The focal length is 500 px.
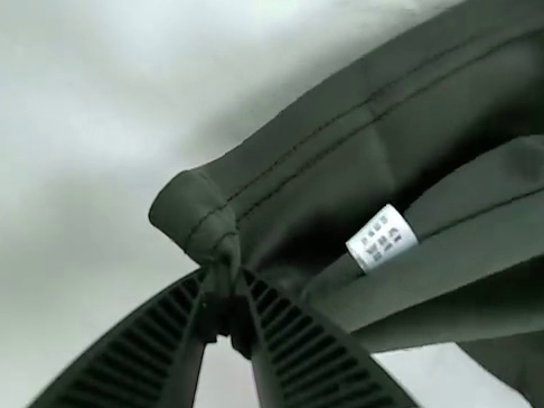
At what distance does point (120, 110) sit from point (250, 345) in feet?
0.346

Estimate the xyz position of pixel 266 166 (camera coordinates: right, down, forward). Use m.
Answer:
(-0.002, -0.012, 0.164)

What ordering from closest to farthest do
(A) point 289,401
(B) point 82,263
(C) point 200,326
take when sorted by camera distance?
(A) point 289,401 < (C) point 200,326 < (B) point 82,263

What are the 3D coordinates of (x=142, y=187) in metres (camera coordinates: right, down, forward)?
(-0.050, -0.006, 0.193)

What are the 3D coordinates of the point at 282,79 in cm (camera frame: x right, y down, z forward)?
(0.4, -4.4, 17.7)

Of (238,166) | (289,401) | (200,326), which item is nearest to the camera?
(289,401)

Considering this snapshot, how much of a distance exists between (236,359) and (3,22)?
160 millimetres

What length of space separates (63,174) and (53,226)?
24 millimetres

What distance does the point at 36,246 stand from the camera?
20.3 cm

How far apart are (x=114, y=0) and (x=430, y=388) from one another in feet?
0.681

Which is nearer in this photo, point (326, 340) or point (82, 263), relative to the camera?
point (326, 340)

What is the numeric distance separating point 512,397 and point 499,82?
5.98 inches

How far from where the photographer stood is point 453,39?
159 millimetres

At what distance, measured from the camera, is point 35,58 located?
0.174 metres

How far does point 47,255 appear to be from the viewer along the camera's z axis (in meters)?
0.204

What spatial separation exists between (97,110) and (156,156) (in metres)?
0.026

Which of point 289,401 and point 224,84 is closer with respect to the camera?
point 289,401

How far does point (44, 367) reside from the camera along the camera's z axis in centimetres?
22.8

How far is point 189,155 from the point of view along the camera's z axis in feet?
0.617

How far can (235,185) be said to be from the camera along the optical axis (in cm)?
16.2

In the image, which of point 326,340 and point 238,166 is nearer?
point 326,340

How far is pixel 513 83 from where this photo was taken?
165mm

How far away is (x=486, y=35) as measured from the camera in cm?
15.8
